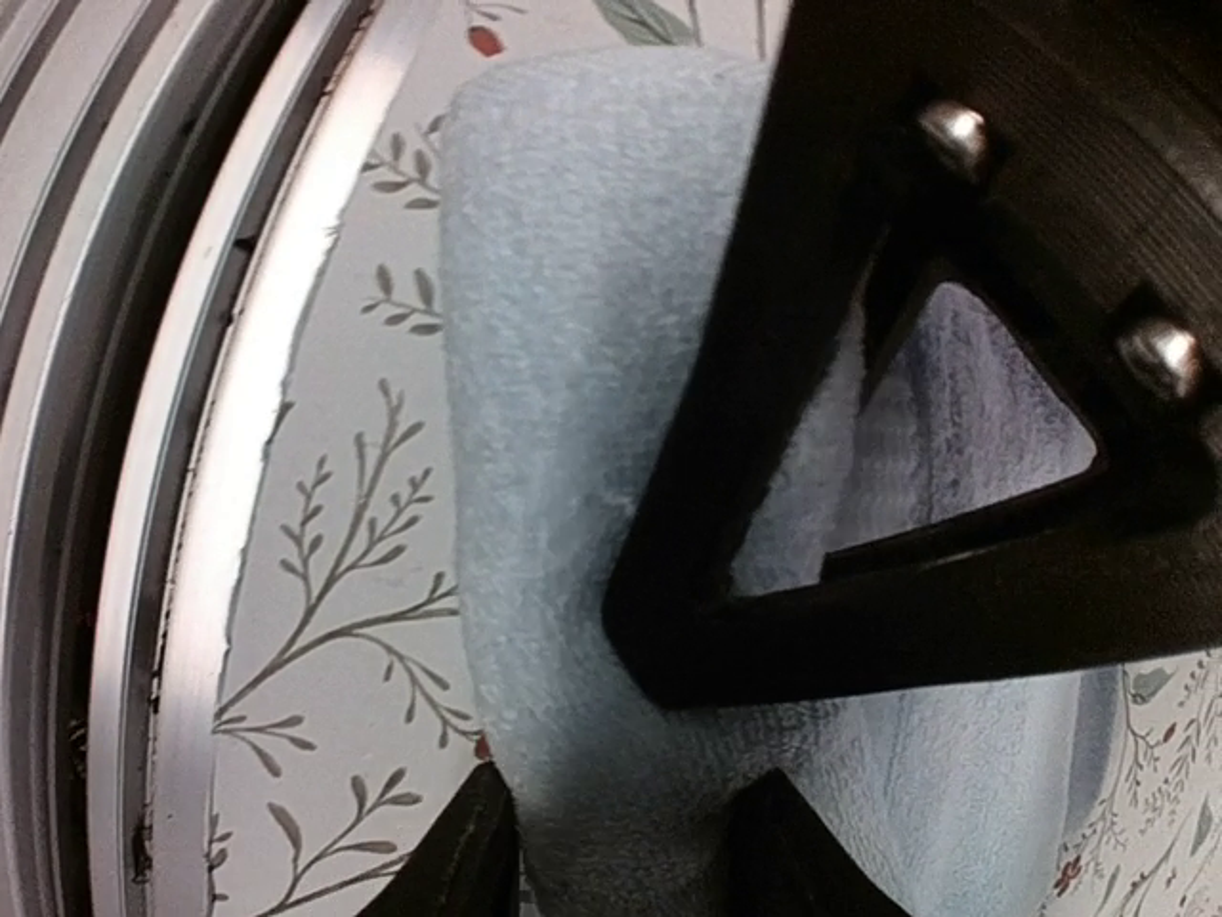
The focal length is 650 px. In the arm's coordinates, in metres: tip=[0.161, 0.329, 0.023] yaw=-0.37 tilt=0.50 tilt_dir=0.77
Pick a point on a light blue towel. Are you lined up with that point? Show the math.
Light blue towel: at (596, 167)
Spot straight below the gripper: (622, 786)
Offset right in the image ≈ -0.006 m
Offset up in the image ≈ 0.087 m
Image right, in the arm's axes = (cos(yaw), sin(yaw)) = (cos(-0.37), sin(-0.37)) = (0.932, -0.362)
Image up, in the arm's axes = (-sin(yaw), cos(yaw)) = (0.362, 0.932)
Move = offset right × image right + offset up × image up = -0.006 × (0.932, -0.362) + 0.087 × (0.362, 0.932) = (0.026, 0.083) m
Target = tip + move = (0.161, 0.329) + (0.026, 0.083) = (0.187, 0.412) m
Distance to move = √(0.026² + 0.083²) = 0.087 m
Lined up (within 0.02 m)? 0.087 ≥ 0.02, so no
